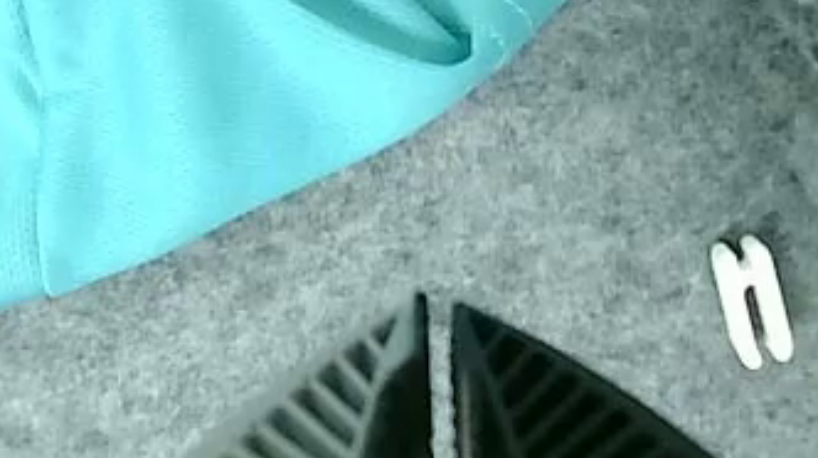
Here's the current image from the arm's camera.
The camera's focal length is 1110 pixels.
If you measured the clip at pixel [750, 304] with a tape, what would you get along its longest side? Use a full sentence.
Tip to tip, the clip at pixel [750, 304] measures about 1.9 cm.
